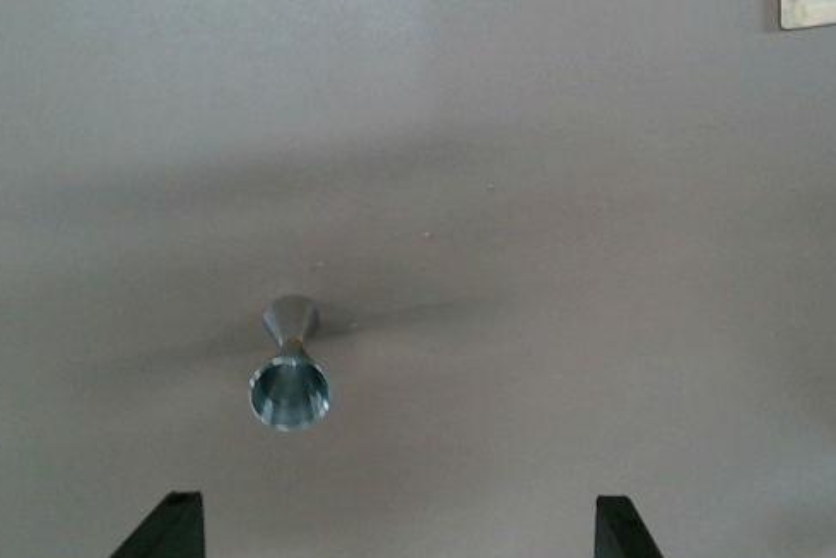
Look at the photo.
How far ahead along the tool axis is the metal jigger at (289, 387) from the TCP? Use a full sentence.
In the gripper's forward direction, the gap from the tips to the metal jigger at (289, 387) measures 0.245 metres.
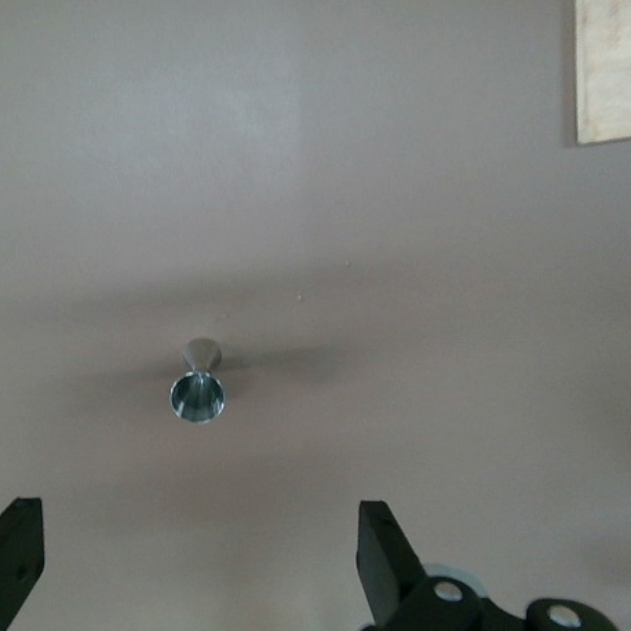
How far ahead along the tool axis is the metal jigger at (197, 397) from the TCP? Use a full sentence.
In the gripper's forward direction, the gap from the tips to the metal jigger at (197, 397) measures 0.317 metres.
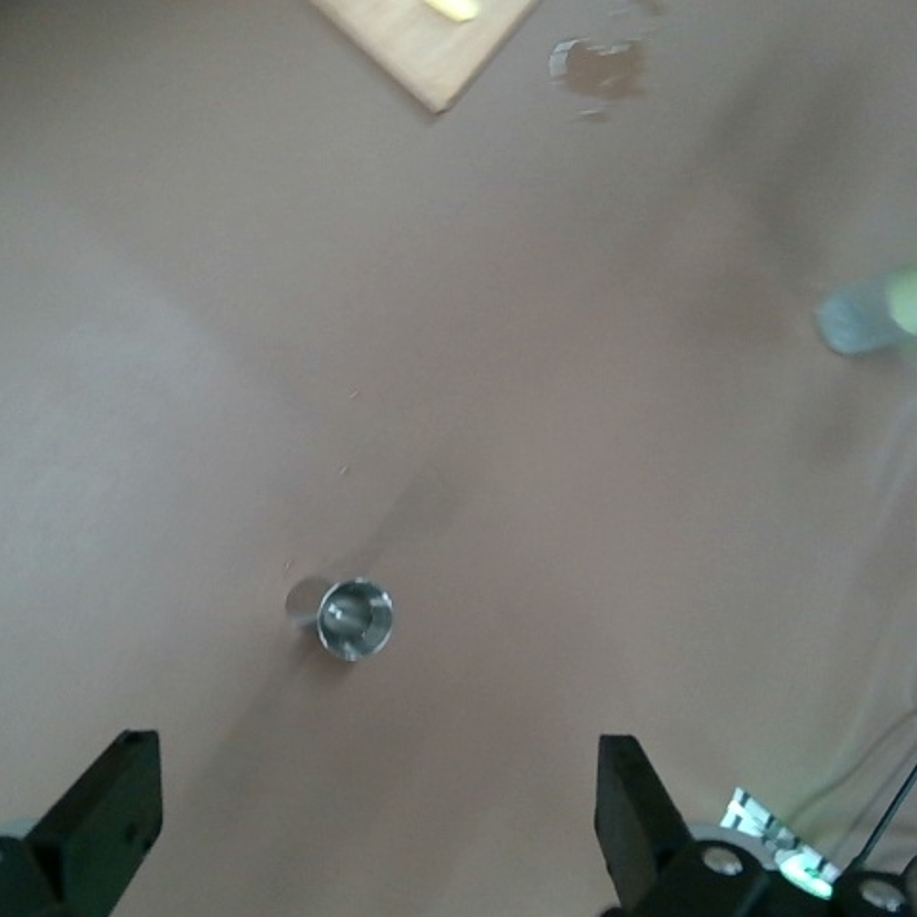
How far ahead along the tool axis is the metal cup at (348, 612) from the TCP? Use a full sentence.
In the gripper's forward direction, the gap from the tips to the metal cup at (348, 612) measures 0.293 metres.
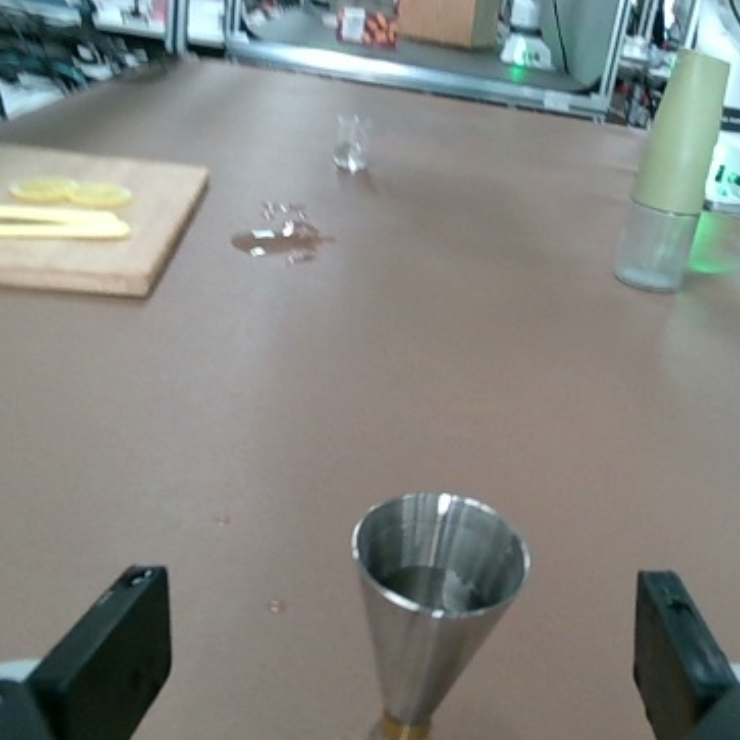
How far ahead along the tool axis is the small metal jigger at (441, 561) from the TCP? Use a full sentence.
In the gripper's forward direction, the gap from the tips to the small metal jigger at (441, 561) measures 0.054 metres.
